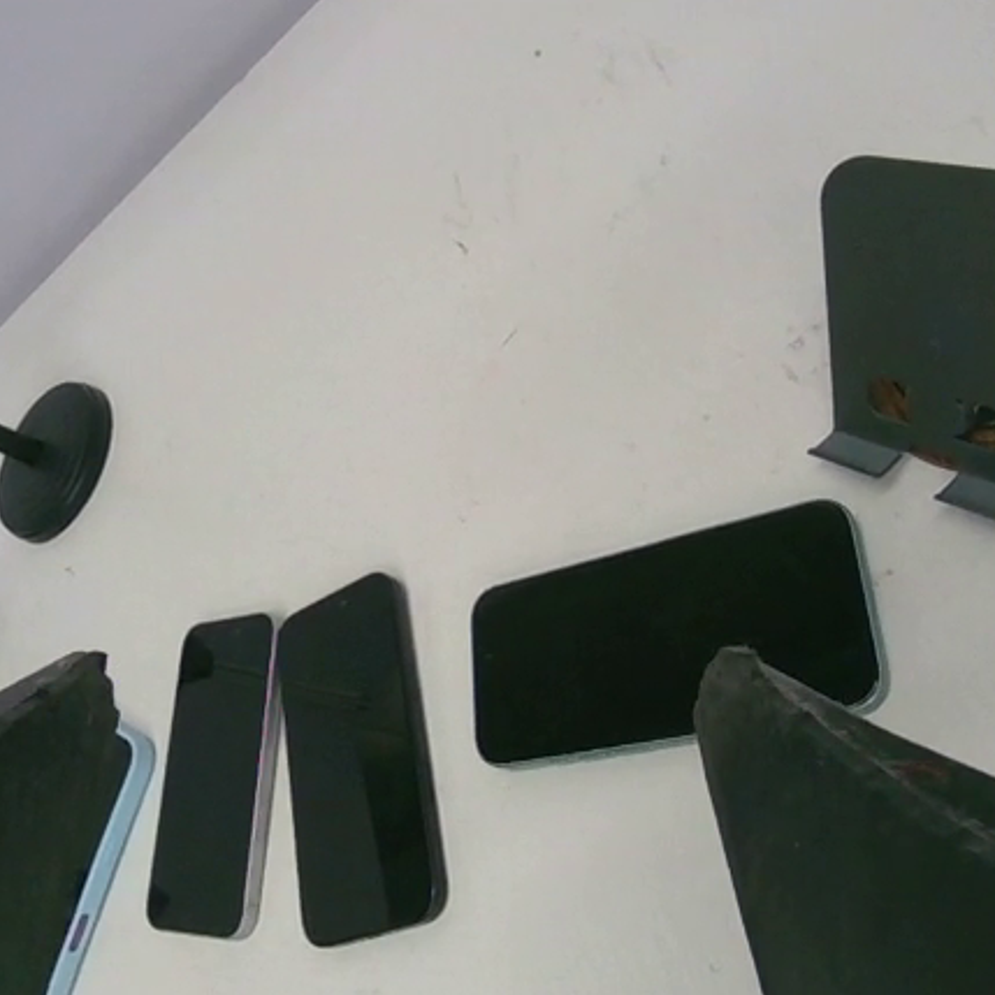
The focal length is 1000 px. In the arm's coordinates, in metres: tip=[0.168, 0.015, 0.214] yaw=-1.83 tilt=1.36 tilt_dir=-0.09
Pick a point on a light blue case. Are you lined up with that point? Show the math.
Light blue case: pixel (133, 796)
Going straight down, the gripper lands at: (856, 828)
Offset right in the image ≈ -0.346 m
Offset up in the image ≈ 0.050 m
Image right, in the arm's axes = (cos(yaw), sin(yaw)) = (cos(-1.83), sin(-1.83)) = (-0.256, -0.967)
Image up, in the arm's axes = (-sin(yaw), cos(yaw)) = (0.967, -0.256)
Move = offset right × image right + offset up × image up = -0.346 × (-0.256, -0.967) + 0.050 × (0.967, -0.256) = (0.137, 0.322) m
Target = tip + move = (0.168, 0.015) + (0.137, 0.322) = (0.305, 0.337) m
Length of the move = √(0.137² + 0.322²) = 0.350 m
Lined up (within 0.02 m)? 0.350 ≥ 0.02, so no
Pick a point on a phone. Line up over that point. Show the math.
Phone: pixel (599, 634)
Going straight down, the gripper lands at: (856, 828)
Offset right in the image ≈ -0.075 m
Offset up in the image ≈ 0.075 m
Image right, in the arm's axes = (cos(yaw), sin(yaw)) = (cos(-1.83), sin(-1.83)) = (-0.256, -0.967)
Image up, in the arm's axes = (-sin(yaw), cos(yaw)) = (0.967, -0.256)
Move = offset right × image right + offset up × image up = -0.075 × (-0.256, -0.967) + 0.075 × (0.967, -0.256) = (0.092, 0.053) m
Target = tip + move = (0.168, 0.015) + (0.092, 0.053) = (0.260, 0.068) m
Length of the move = √(0.092² + 0.053²) = 0.106 m
Lined up before moving (within 0.02 m)? 0.106 ≥ 0.02, so no
